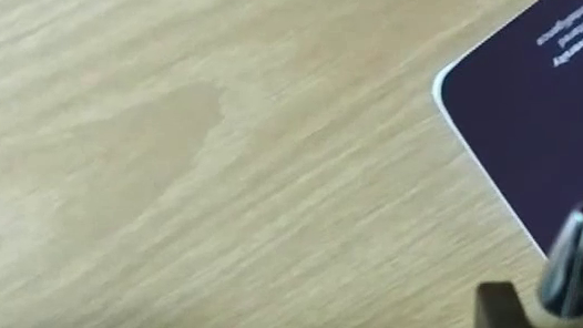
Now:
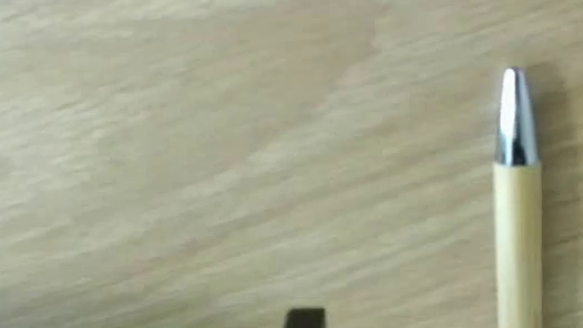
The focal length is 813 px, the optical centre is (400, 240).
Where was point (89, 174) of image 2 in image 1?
[54, 233]
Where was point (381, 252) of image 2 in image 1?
[254, 246]
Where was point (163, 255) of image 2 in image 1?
[111, 280]
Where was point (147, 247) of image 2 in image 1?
[100, 277]
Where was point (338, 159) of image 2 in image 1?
[213, 189]
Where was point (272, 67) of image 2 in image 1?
[160, 139]
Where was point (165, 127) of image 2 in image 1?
[100, 191]
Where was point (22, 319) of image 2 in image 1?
out of view
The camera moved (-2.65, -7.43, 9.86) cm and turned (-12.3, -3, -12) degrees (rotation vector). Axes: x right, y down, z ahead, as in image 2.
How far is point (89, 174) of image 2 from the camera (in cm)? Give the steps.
In image 1: (54, 233)
Lens distortion: small
Without the rotation = (54, 233) rotated by (12.3, 3, 12) degrees = (120, -11)
Parallax in y = -11 − 174 = -185 px
Pixels from centre = -11 − 240 = -251 px
Depth = (focal length × move down − pixels from centre × move ahead) / parallax = (813 × (-7.43) − (-251) × 9.86) / (-185) = (-6040.59 − (-2474.86)) / (-185) = -3565.73 / (-185) = 19.3 cm
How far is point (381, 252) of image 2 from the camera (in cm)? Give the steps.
In image 1: (254, 246)
Lens distortion: small
Without the rotation = (254, 246) rotated by (12.3, 3, 12) degrees = (315, 44)
Parallax in y = 44 − 252 = -208 px
Pixels from centre = 44 − 240 = -196 px
Depth = (focal length × move down − pixels from centre × move ahead) / parallax = (813 × (-7.43) − (-196) × 9.86) / (-208) = (-6040.59 − (-1932.56)) / (-208) = -4108.03 / (-208) = 19.8 cm
